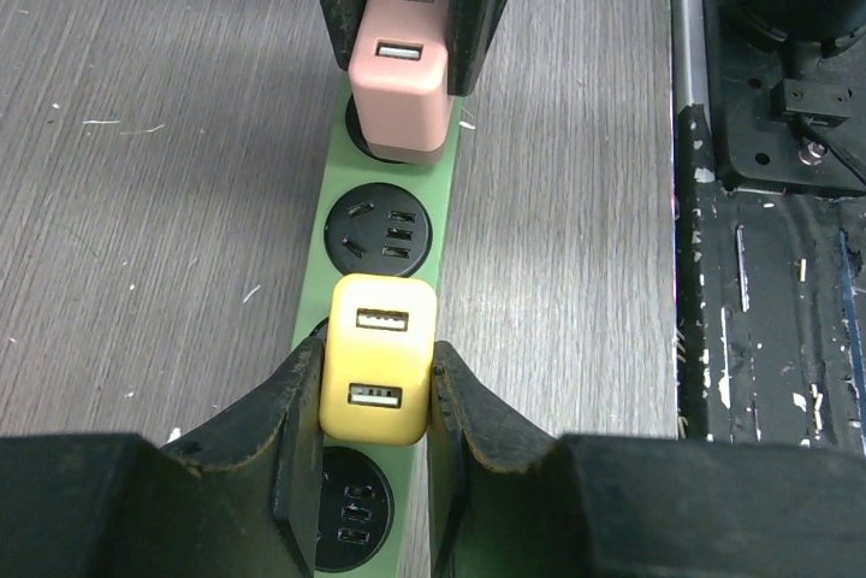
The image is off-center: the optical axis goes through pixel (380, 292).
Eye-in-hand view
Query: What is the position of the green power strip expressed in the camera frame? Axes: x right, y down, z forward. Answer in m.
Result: (-0.009, -0.043, 0.183)
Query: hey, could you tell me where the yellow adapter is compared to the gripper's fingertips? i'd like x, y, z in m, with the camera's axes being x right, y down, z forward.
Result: (0.003, -0.012, -0.023)
